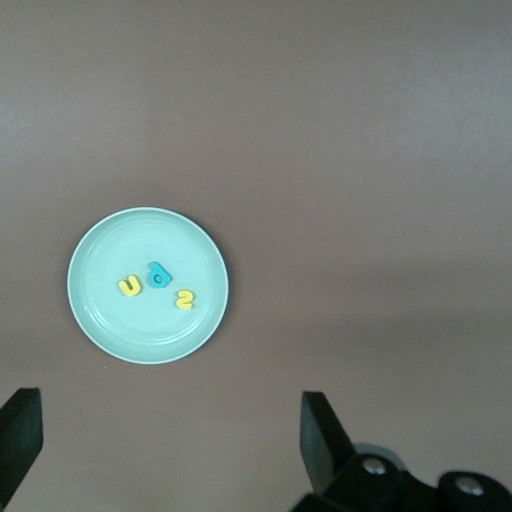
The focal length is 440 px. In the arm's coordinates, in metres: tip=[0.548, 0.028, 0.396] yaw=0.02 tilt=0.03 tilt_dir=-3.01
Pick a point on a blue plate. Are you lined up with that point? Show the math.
Blue plate: at (147, 327)
Spot straight below the gripper: (202, 251)
Gap right in the picture ≈ -0.074 m
Gap up in the picture ≈ -0.099 m
Picture right, in the arm's axes = (cos(yaw), sin(yaw)) = (cos(0.02), sin(0.02)) = (1.000, 0.020)
Picture up, in the arm's axes = (-sin(yaw), cos(yaw)) = (-0.020, 1.000)
Move = gap right × picture right + gap up × picture up = -0.074 × (1.000, 0.020) + (-0.099) × (-0.020, 1.000) = (-0.072, -0.100) m
Target = tip + move = (0.548, 0.028) + (-0.072, -0.100) = (0.476, -0.072) m
Length of the move = √((-0.072)² + (-0.100)²) = 0.123 m
Lined up (within 0.02 m)? 0.123 ≥ 0.02, so no
